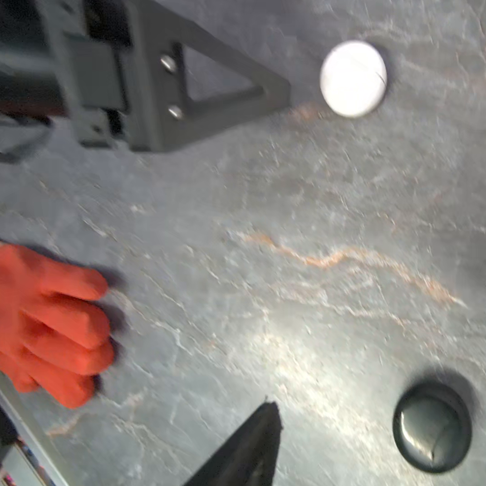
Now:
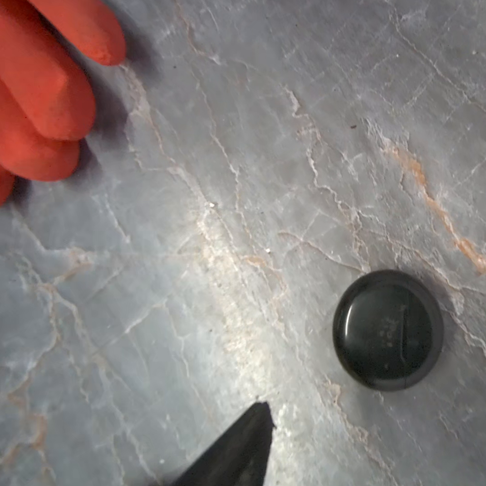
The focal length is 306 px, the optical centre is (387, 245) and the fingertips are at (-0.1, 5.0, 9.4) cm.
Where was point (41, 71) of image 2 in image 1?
[76, 320]
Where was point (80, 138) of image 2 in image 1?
[107, 339]
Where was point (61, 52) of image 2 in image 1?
[80, 305]
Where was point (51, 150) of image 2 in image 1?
[96, 353]
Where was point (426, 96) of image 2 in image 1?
[249, 196]
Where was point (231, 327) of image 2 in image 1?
[216, 388]
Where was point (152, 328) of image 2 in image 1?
[182, 413]
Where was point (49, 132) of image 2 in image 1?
[91, 346]
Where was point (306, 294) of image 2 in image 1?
[243, 345]
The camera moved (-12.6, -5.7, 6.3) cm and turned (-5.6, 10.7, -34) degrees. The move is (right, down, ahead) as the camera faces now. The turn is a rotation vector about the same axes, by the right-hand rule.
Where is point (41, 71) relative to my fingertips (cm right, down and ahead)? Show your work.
Match in image 1: (76, 320)
Lens distortion: small
With the camera's turn undone = (76, 320) rotated by (5.6, -10.7, 34) degrees = (-48, 50)
Parallax in x = -48 - 41 = -89 px
Pixels from centre = -48 - 387 = -435 px
Depth = (focal length * move right - pixels from centre * move ahead) / parallax = (306 * (-12.6) - (-435) * 6.3) / (-89) = (-3855.6 - (-2740.5)) / (-89) = -1115.1 / (-89) = 12.5 cm
Right of the camera ~ -14.2 cm
Down from the camera ~ -6.6 cm
Offset = (right, down, depth) - fingertips = (-14.2, -6.6, 12.5) - (-0.1, 5.0, 9.4) = (-14.1, -11.6, 3.1) cm
Is that point where the fingertips would close? no
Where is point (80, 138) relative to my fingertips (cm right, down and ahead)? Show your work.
Match in image 1: (107, 339)
Lens distortion: small
With the camera's turn undone = (107, 339) rotated by (5.6, -10.7, 34) degrees = (-17, 96)
Parallax in x = -17 - 80 = -97 px
Pixels from centre = -17 - 387 = -404 px
Depth = (focal length * move right - pixels from centre * move ahead) / parallax = (306 * (-12.6) - (-404) * 6.3) / (-97) = (-3855.6 - (-2545.2)) / (-97) = -1310.4 / (-97) = 13.5 cm
Right of the camera ~ -13.6 cm
Down from the camera ~ -4.4 cm
Offset = (right, down, depth) - fingertips = (-13.6, -4.4, 13.5) - (-0.1, 5.0, 9.4) = (-13.5, -9.4, 4.1) cm
Is that point where the fingertips would close? no
